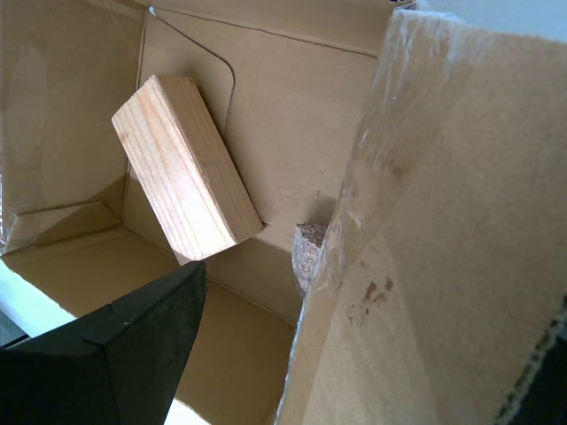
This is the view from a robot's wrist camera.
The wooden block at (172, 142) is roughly 6.8 cm across.
